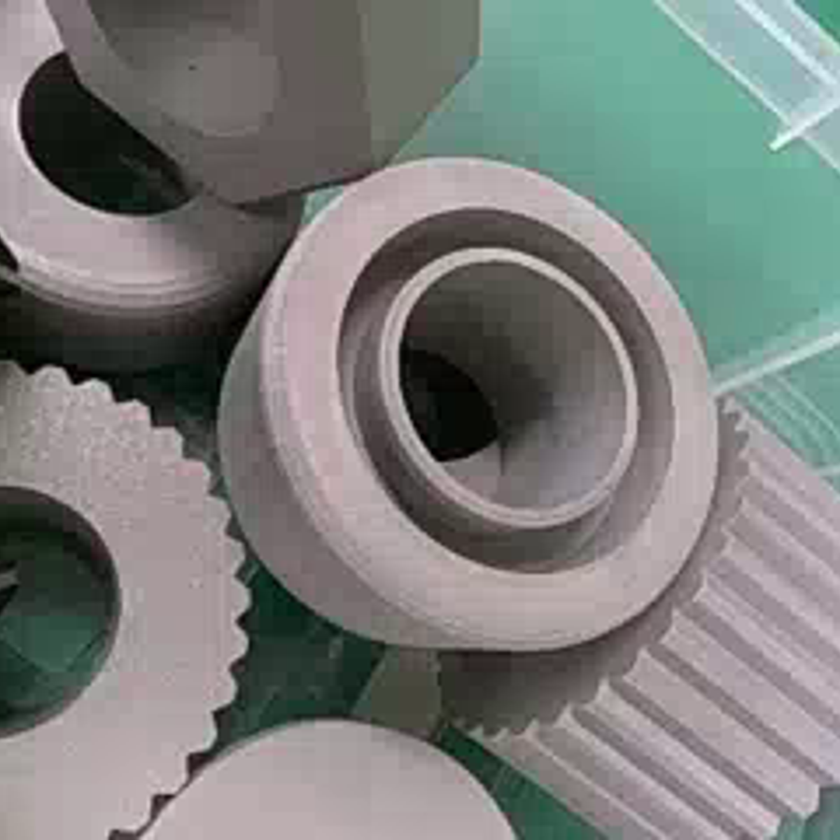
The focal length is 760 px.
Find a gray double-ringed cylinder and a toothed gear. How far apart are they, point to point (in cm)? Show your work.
Gray double-ringed cylinder: at (505, 551), depth ≈ 14.6 cm
Toothed gear: at (687, 726), depth ≈ 14.4 cm
Difference across the image ≈ 4.8 cm
Depth difference = 14.6 − 14.4 = 0.2 cm
Straight-line distance = √(difference across the image² + depth difference²) = √(4.8² + 0.2²) = 4.8 cm
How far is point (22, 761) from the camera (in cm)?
14.1
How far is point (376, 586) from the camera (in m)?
0.129
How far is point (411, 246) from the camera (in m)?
0.154
